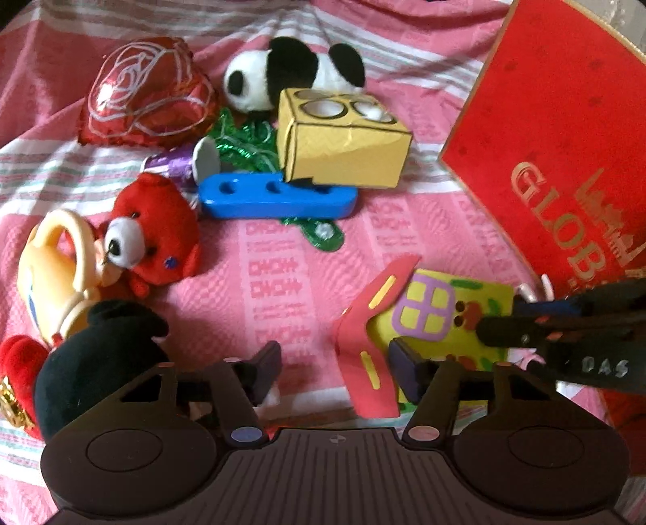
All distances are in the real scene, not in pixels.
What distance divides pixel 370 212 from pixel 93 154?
30.0 cm

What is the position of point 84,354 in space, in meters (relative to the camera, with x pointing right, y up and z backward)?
(-0.130, -0.043, -0.111)

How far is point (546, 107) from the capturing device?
183mm

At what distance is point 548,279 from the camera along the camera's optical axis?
0.840 ft

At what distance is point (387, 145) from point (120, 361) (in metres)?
0.236

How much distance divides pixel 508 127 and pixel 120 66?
0.367m

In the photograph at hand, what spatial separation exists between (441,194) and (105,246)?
1.046 feet

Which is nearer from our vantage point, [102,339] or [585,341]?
[585,341]

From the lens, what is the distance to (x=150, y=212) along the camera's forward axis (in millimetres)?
185

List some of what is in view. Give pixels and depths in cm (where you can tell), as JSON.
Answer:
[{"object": "panda plush", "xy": [291, 68], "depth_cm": 26.3}, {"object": "red roof", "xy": [353, 332], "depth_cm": 16.5}, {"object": "yellow cardboard box", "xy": [343, 149], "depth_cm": 21.9}, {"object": "cream toy pot", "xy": [53, 263]}, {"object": "red foil heart", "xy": [149, 93], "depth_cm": 19.8}, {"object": "yellow foam toy house", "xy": [451, 315], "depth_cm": 17.2}]

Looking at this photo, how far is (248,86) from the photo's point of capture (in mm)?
259

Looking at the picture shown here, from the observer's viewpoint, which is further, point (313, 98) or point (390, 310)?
point (313, 98)

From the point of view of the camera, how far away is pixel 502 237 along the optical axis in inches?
11.76

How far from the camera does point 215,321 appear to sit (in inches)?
8.22

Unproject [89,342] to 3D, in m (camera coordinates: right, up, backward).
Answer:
(-0.131, -0.037, -0.118)

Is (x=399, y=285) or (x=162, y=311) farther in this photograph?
(x=162, y=311)

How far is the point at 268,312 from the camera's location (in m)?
0.219

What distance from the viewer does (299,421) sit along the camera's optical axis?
190 millimetres
